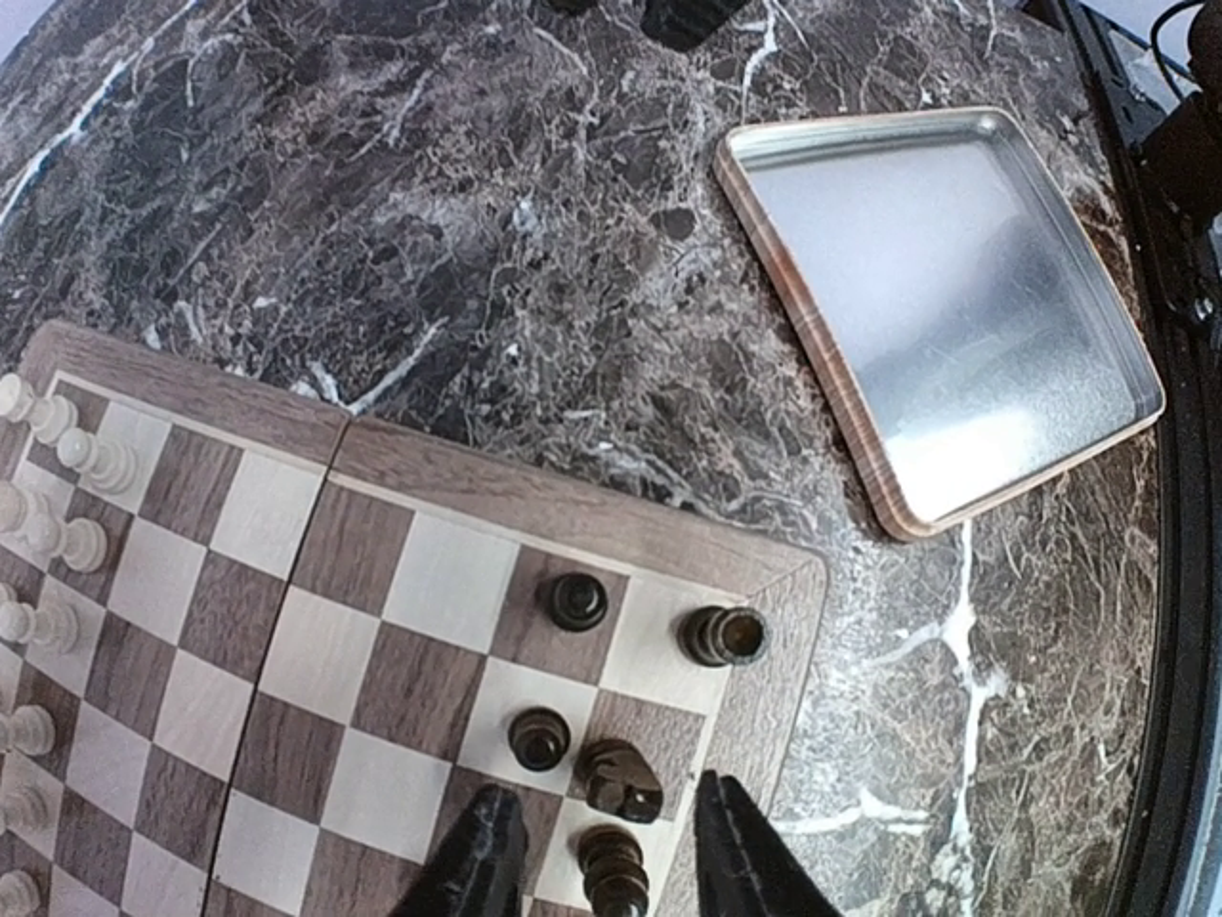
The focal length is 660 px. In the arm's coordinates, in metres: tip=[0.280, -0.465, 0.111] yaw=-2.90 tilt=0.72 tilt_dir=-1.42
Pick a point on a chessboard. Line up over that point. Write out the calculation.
Chessboard: at (316, 640)
Spot straight below the gripper: (594, 768)
Error right in the picture ≈ -0.073 m
Error up in the picture ≈ 0.027 m
Picture right, in the arm's axes = (cos(yaw), sin(yaw)) = (cos(-2.90), sin(-2.90)) = (-0.971, -0.239)
Picture up, in the arm's axes = (-sin(yaw), cos(yaw)) = (0.239, -0.971)
Move = error right × picture right + error up × picture up = -0.073 × (-0.971, -0.239) + 0.027 × (0.239, -0.971) = (0.077, -0.009) m
Target = tip + move = (0.280, -0.465) + (0.077, -0.009) = (0.357, -0.474) m
Length of the move = √(0.077² + (-0.009)²) = 0.078 m
Already lined up (within 0.02 m)? 0.078 ≥ 0.02, so no
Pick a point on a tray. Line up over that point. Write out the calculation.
Tray: at (974, 344)
Spot straight below the gripper: (594, 768)
Error right in the picture ≈ 0.155 m
Error up in the picture ≈ 0.134 m
Picture right, in the arm's axes = (cos(yaw), sin(yaw)) = (cos(-2.90), sin(-2.90)) = (-0.971, -0.239)
Picture up, in the arm's axes = (-sin(yaw), cos(yaw)) = (0.239, -0.971)
Move = error right × picture right + error up × picture up = 0.155 × (-0.971, -0.239) + 0.134 × (0.239, -0.971) = (-0.118, -0.167) m
Target = tip + move = (0.280, -0.465) + (-0.118, -0.167) = (0.162, -0.632) m
Length of the move = √((-0.118)² + (-0.167)²) = 0.204 m
Already lined up (within 0.02 m)? 0.204 ≥ 0.02, so no
